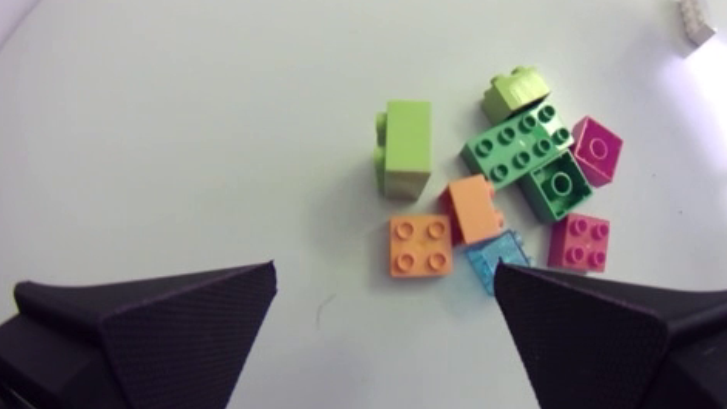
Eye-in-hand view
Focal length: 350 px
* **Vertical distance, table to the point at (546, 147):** 2.0cm
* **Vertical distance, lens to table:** 19.7cm
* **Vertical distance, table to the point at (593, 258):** 2.2cm
